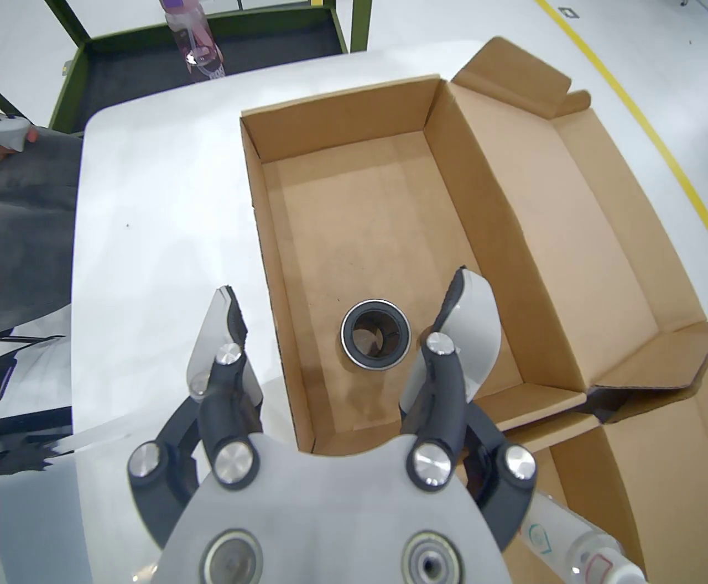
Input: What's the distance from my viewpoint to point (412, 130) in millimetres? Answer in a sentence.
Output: Its depth is about 313 mm.
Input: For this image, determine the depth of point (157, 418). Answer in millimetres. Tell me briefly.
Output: About 242 mm.
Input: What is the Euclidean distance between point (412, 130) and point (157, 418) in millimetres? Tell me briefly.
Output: Close to 412 mm.
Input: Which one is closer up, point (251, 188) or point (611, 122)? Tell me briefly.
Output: Closer: point (251, 188)
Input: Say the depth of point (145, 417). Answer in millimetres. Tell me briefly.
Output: Approximately 242 mm.
